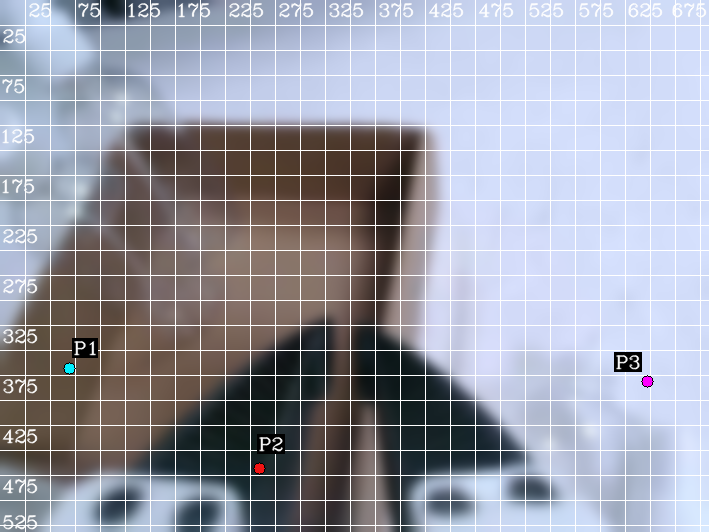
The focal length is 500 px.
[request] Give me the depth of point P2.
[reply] about 8.8 cm
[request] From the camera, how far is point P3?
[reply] about 24.8 cm
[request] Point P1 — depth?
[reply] about 27.2 cm
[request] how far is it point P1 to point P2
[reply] about 23.3 cm
